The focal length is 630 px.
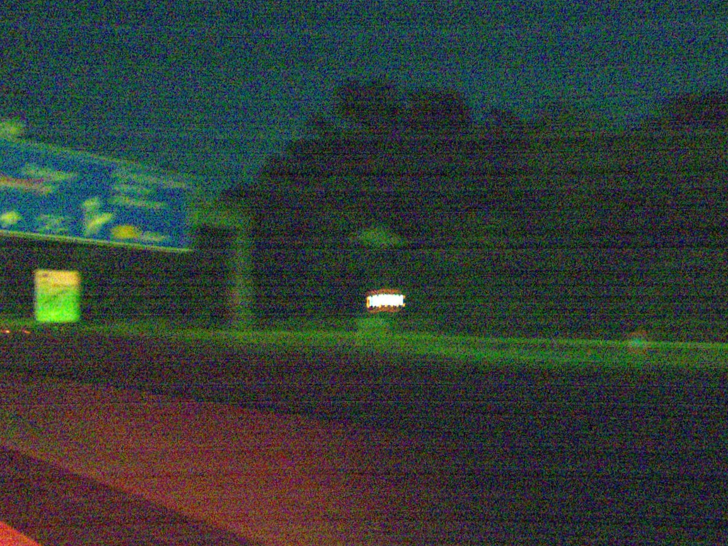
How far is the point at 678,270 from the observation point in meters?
23.5

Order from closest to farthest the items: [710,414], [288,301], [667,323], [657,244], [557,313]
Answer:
[710,414]
[667,323]
[557,313]
[657,244]
[288,301]

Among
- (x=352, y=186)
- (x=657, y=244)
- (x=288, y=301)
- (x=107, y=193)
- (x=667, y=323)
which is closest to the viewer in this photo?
(x=667, y=323)

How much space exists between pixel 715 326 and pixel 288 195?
36.7 meters

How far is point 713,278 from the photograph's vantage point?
22.0 m

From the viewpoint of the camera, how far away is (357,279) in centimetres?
3483

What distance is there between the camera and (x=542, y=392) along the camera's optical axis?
3164 mm

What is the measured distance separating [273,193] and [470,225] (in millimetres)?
25240

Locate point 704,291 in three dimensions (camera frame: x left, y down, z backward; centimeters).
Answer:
(-1237, 67, -2252)

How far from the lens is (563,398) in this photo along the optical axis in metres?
3.08

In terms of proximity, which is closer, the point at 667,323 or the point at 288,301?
the point at 667,323

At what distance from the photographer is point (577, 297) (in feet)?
86.4

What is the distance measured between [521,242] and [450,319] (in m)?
7.09

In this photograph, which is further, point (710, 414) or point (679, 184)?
point (679, 184)

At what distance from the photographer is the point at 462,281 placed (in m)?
29.2

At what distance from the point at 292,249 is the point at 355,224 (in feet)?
29.8

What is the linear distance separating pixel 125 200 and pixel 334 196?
1523 cm

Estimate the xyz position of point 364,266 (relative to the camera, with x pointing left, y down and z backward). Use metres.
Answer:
(-0.01, -0.35, -36.03)

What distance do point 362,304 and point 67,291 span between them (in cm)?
3497

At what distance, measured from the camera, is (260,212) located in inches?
1961

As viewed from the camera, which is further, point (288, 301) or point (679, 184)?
point (288, 301)

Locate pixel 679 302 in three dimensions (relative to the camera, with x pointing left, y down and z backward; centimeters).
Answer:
(-1206, 112, -2370)

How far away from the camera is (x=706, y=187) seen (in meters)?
26.8
